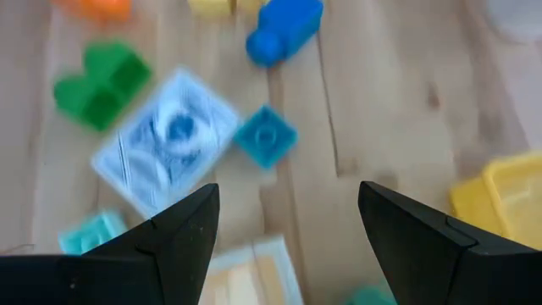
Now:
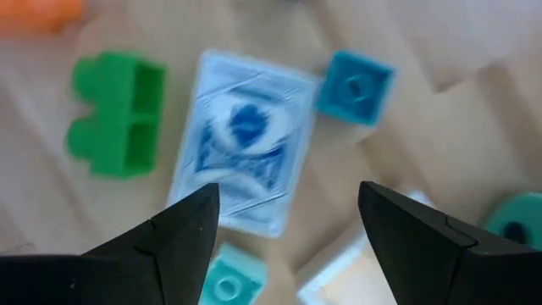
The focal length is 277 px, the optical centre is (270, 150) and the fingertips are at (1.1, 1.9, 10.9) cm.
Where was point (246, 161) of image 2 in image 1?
[166, 155]
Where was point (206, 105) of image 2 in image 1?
[160, 103]
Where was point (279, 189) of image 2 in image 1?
[177, 186]
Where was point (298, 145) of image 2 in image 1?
[205, 160]
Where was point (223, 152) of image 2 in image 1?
[155, 142]
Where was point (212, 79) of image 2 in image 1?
[173, 87]
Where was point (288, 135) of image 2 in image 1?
[203, 150]
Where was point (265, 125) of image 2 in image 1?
[190, 135]
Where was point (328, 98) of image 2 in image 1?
[242, 134]
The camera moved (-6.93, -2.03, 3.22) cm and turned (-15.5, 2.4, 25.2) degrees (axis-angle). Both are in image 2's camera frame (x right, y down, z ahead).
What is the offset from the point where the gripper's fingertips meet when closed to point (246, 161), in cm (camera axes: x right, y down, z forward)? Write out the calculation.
Match in image 1: (166, 155)
Lens distortion: small
Without the rotation = (166, 155) rotated by (15.5, -2.4, -25.2) degrees = (148, 129)
Shift in x = 148 - 246 = -98 px
Pixels from centre = 148 - 270 = -122 px
Depth = (focal length × move right - pixels from centre × move ahead) / shift = (277 × (-6.93) - (-122) × 3.22) / (-98) = (-1919.61 - (-392.84)) / (-98) = -1526.77 / (-98) = 15.6 cm
Right of the camera = (x - centre x) × depth / focal length = (246 - 270) × 15.6 / 277 = -1.4 cm
Down from the camera = (y - centre y) × depth / focal length = (161 - 150) × 15.6 / 277 = 0.6 cm
Offset = (right, down, depth) - fingertips = (-1.4, 0.6, 15.6) - (1.1, 1.9, 10.9) = (-2.5, -1.3, 4.7) cm
Between the fingers? no
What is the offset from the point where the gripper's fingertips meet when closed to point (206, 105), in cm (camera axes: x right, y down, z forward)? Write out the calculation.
Match in image 1: (160, 103)
Lens distortion: small
Without the rotation = (160, 103) rotated by (15.5, -2.4, -25.2) degrees = (112, 82)
Shift in x = 112 - 206 = -94 px
Pixels from centre = 112 - 270 = -158 px
Depth = (focal length × move right - pixels from centre × move ahead) / shift = (277 × (-6.93) - (-158) × 3.22) / (-94) = (-1919.61 - (-508.76)) / (-94) = -1410.85 / (-94) = 15.0 cm
Right of the camera = (x - centre x) × depth / focal length = (206 - 270) × 15.0 / 277 = -3.5 cm
Down from the camera = (y - centre y) × depth / focal length = (105 - 150) × 15.0 / 277 = -2.4 cm
Offset = (right, down, depth) - fingertips = (-3.5, -2.4, 15.0) - (1.1, 1.9, 10.9) = (-4.6, -4.3, 4.1) cm
Between the fingers? no
